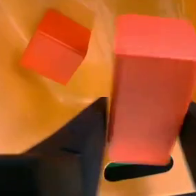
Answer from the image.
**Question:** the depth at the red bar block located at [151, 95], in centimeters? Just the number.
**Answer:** 8

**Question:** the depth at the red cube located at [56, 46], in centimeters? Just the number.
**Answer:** 14

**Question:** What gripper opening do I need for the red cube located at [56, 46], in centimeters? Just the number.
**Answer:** 3

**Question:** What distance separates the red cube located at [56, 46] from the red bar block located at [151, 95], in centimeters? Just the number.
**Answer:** 8

